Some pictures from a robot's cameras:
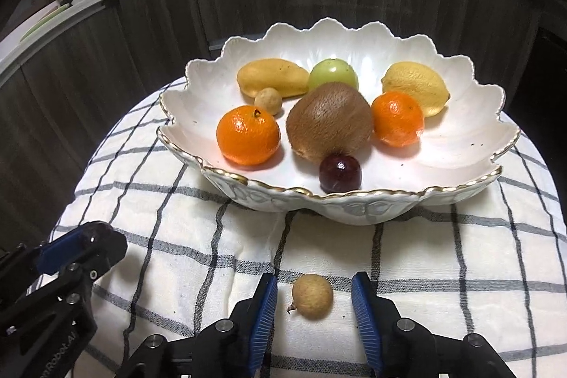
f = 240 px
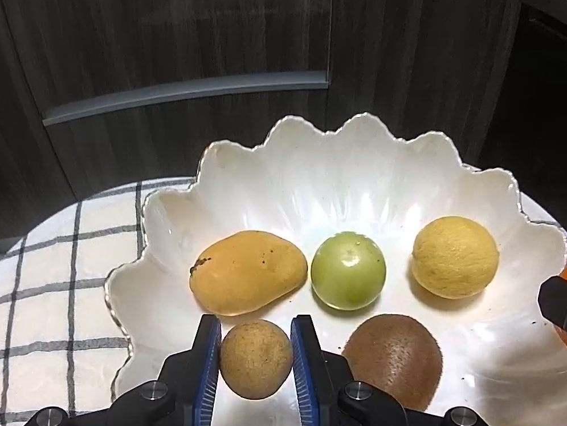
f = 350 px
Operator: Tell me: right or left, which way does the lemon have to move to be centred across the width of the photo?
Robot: Left
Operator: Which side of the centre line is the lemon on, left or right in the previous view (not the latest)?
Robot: Right
